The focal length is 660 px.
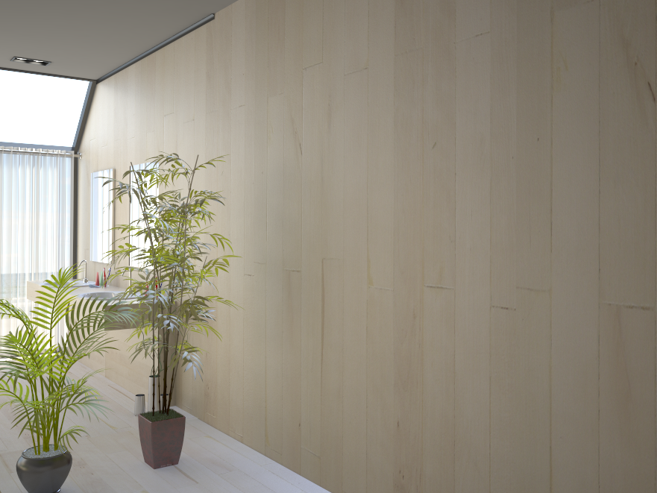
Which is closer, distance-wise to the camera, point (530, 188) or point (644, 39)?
point (644, 39)

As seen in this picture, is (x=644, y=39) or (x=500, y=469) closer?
(x=644, y=39)

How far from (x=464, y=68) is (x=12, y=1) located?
3.08 m

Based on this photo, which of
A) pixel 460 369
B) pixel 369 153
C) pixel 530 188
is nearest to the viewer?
pixel 530 188

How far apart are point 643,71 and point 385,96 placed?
47.2 inches

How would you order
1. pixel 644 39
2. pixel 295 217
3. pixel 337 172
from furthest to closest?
pixel 295 217
pixel 337 172
pixel 644 39

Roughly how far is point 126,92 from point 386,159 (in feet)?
11.6

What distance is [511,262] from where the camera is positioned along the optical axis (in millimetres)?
2447

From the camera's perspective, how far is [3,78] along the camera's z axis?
50.7 ft

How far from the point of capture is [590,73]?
2.18m

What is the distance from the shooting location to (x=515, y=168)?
243cm

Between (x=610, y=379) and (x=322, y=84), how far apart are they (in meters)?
1.99

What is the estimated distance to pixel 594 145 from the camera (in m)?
2.17

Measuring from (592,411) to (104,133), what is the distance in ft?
17.3

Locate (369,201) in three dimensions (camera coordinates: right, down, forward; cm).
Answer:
(19, -21, 309)

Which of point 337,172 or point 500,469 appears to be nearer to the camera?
point 500,469

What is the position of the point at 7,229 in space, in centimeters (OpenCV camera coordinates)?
(-318, -17, 646)

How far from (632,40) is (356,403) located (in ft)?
6.49

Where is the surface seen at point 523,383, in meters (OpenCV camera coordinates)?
(0.70, 0.49, 2.42)

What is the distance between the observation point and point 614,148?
212 cm

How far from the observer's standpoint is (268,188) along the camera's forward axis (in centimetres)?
382

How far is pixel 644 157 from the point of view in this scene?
80.3 inches

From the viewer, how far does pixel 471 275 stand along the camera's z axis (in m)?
2.60
